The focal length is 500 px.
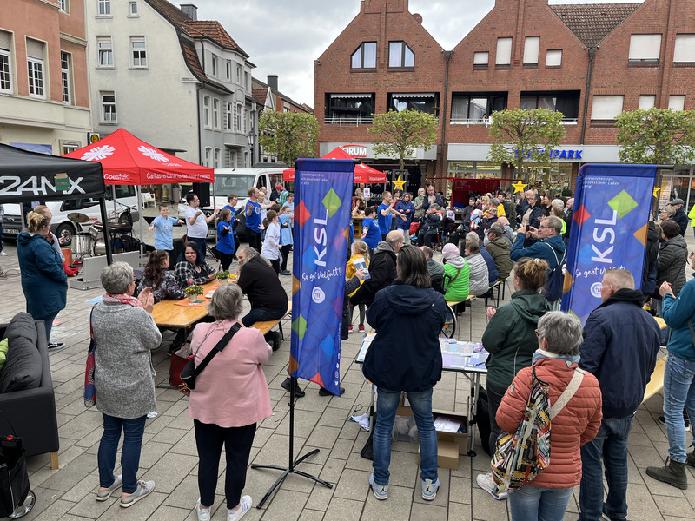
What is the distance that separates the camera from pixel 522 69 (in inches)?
1139

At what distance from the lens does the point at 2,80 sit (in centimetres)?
1730

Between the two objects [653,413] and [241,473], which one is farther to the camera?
[653,413]

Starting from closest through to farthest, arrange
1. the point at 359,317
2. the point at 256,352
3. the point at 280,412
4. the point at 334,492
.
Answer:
the point at 256,352
the point at 334,492
the point at 280,412
the point at 359,317

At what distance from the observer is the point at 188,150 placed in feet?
97.8

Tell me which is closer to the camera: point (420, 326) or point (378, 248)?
point (420, 326)

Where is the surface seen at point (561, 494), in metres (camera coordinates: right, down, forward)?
(1.21, 1.33, 2.83)

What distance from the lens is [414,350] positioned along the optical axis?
3637mm

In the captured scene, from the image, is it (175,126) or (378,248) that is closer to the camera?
(378,248)

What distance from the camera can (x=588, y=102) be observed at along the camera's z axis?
2844 cm

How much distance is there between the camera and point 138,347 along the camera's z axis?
11.8 ft

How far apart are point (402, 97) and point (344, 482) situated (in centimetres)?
2970

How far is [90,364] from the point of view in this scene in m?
3.78

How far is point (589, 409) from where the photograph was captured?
2.75 meters

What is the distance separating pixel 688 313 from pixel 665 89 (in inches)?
1155

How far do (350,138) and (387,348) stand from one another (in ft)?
96.5

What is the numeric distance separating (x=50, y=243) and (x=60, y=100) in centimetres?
1598

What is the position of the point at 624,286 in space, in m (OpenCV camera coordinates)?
(1.90, 0.18, 3.42)

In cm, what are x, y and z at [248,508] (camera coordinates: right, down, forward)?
(-74, 186, 373)

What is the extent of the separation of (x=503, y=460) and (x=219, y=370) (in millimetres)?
1819

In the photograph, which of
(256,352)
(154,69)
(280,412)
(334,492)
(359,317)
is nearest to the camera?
(256,352)

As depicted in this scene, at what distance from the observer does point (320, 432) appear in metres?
4.87

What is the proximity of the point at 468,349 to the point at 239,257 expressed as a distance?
308 centimetres
